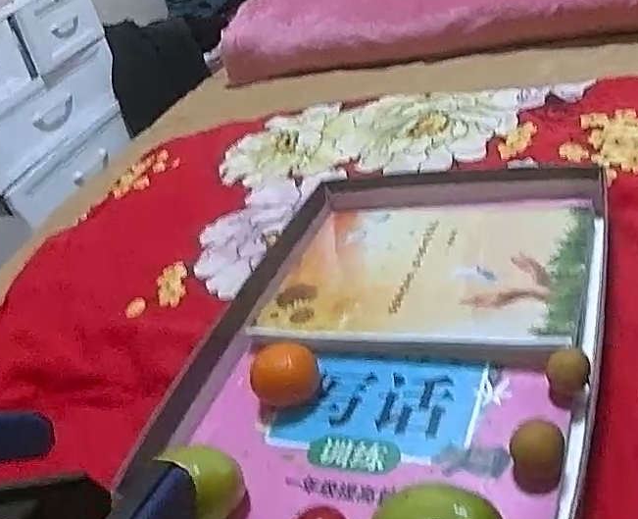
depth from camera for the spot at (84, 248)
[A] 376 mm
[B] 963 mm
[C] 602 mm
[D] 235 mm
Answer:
[C]
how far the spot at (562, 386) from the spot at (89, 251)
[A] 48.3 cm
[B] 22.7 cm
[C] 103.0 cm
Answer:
[A]
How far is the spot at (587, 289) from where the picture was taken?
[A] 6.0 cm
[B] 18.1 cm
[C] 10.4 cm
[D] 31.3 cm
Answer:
[D]
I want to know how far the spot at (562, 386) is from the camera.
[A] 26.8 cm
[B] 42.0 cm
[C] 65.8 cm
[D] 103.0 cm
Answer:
[A]
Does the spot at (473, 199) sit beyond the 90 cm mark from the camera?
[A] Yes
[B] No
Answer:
[B]
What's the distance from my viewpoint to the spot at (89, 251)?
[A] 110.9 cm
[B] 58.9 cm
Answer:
[B]
